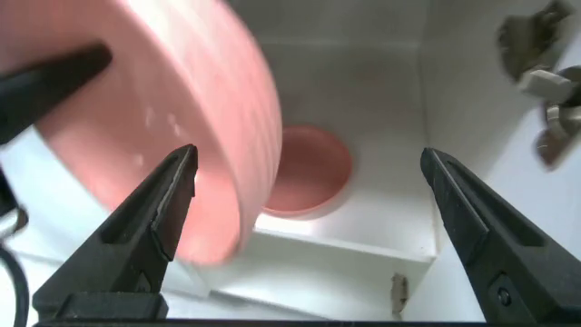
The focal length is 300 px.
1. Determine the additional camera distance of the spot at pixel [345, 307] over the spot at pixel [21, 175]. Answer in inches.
About 6.4 inches.
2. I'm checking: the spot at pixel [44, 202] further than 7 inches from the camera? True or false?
True.
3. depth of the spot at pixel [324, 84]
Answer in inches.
About 21.8 inches.
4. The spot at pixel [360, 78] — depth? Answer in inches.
About 21.8 inches.
